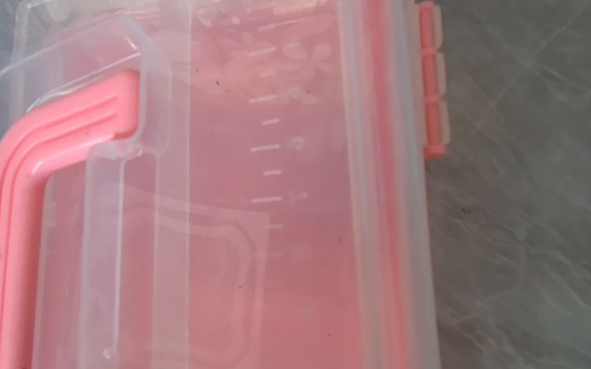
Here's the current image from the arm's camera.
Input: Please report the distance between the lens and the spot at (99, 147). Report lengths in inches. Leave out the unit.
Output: 4.1
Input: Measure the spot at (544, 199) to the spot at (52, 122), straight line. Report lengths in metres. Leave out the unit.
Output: 0.195
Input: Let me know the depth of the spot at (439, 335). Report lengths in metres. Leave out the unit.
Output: 0.185
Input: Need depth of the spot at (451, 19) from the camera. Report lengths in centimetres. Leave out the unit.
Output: 20.7
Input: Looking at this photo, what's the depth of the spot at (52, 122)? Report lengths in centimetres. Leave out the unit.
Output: 10.1
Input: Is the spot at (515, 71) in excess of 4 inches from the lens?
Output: yes
